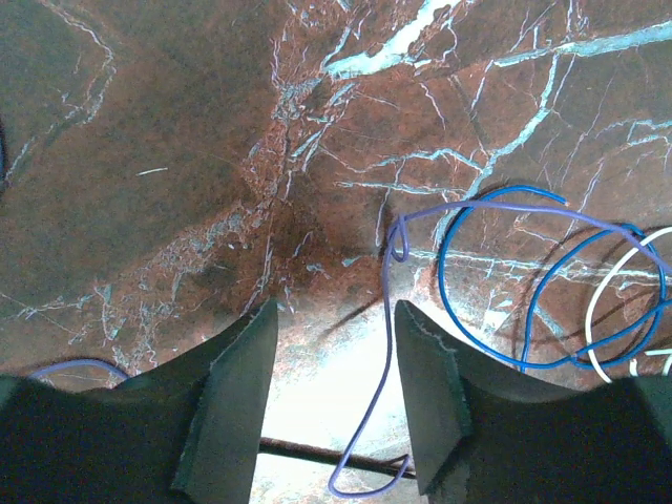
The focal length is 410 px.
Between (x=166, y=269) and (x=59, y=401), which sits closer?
(x=59, y=401)

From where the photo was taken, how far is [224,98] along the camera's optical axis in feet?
0.431

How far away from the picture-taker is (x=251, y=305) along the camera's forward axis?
0.495ft

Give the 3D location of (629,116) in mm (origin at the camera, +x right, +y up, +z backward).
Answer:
(112, 52, -155)

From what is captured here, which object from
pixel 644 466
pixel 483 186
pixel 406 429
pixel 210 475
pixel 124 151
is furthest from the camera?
pixel 406 429

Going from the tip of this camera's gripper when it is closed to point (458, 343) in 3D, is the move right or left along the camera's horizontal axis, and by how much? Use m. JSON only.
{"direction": "right", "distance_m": 0.036}

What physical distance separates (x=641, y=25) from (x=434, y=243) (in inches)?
4.22

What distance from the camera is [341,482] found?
7.00 inches

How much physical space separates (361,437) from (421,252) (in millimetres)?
83

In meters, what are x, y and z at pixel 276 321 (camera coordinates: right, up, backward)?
(-0.021, -0.024, -0.145)

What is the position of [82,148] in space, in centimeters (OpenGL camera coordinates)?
(-8.0, 3.3, -12.8)

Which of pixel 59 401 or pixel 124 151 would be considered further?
pixel 124 151

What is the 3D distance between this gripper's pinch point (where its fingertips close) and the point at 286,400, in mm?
45

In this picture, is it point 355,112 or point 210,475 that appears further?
point 355,112

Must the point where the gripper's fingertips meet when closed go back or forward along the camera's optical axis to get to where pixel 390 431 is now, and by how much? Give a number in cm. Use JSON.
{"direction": "forward", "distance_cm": 2.6}

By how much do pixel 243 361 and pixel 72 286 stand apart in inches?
3.21

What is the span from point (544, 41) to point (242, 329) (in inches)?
5.53

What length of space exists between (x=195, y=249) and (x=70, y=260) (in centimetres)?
4.1

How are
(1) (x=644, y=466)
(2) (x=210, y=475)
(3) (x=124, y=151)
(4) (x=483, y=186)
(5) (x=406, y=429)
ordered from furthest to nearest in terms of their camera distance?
1. (5) (x=406, y=429)
2. (4) (x=483, y=186)
3. (3) (x=124, y=151)
4. (2) (x=210, y=475)
5. (1) (x=644, y=466)

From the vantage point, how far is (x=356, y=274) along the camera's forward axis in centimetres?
15.4

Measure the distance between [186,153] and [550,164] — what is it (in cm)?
13.2

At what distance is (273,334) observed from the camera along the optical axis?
0.449 feet

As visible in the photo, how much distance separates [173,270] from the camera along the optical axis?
143 millimetres

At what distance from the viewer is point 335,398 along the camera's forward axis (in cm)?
16.7

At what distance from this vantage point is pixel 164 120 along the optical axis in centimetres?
13.0

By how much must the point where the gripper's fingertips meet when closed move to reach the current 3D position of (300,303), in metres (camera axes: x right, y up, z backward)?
(-0.007, -0.001, -0.004)

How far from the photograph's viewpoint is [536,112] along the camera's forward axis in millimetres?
149
